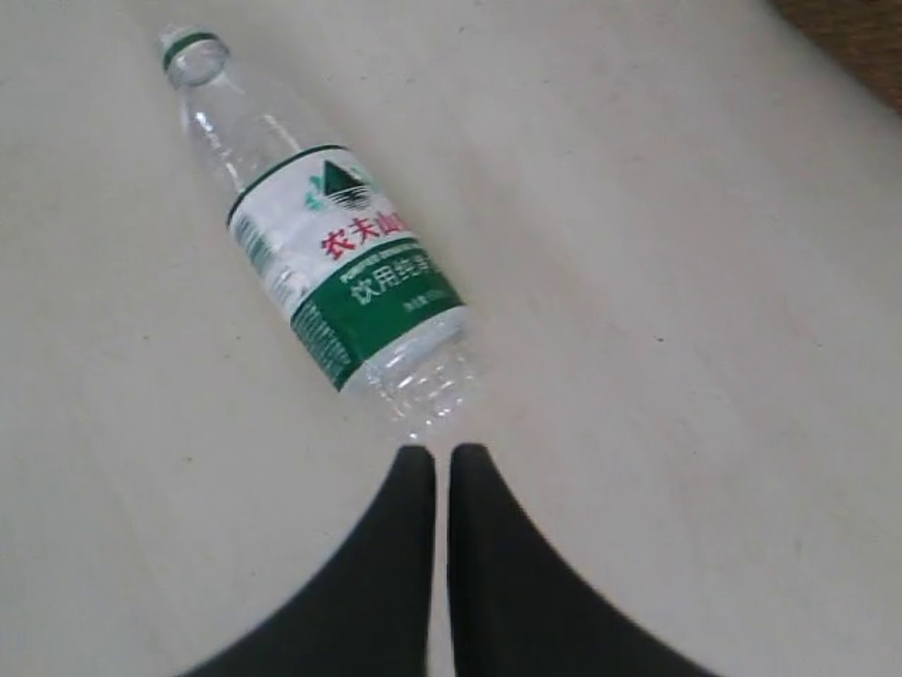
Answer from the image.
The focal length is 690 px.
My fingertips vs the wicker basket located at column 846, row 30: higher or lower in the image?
lower
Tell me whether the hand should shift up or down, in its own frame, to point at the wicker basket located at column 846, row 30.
up
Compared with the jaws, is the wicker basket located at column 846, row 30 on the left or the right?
right
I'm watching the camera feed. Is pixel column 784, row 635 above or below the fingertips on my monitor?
below
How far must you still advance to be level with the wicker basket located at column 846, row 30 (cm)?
23.9
